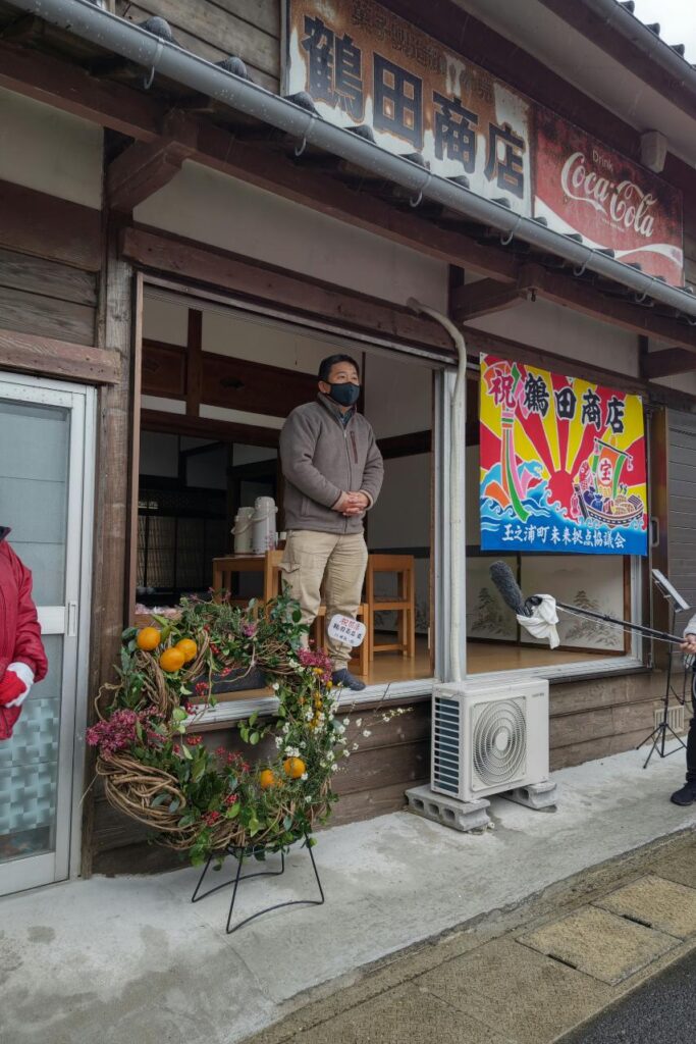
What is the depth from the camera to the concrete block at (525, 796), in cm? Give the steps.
Edge pixels: (500, 796), (557, 796)
Real size parallel to the image plane ≈ 36.1 cm
Size in pixels = 557 − 500 = 57 px
Focal length ≈ 740 px
Depth = focal length × real size ÷ size in pixels = 740 × 36.1 ÷ 57 = 468.7 cm
